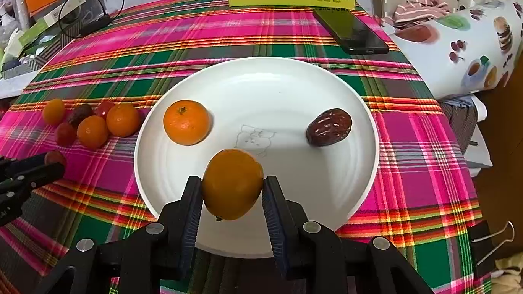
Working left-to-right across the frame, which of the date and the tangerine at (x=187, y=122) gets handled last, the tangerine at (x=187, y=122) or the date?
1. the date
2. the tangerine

1.

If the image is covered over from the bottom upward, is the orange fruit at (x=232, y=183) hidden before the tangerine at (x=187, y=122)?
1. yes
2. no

1.

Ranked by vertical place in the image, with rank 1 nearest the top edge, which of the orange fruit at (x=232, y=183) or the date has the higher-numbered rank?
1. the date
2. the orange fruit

2.

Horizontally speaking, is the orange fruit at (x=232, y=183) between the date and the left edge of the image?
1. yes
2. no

1.

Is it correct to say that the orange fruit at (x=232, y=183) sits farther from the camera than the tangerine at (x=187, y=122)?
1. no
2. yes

1.

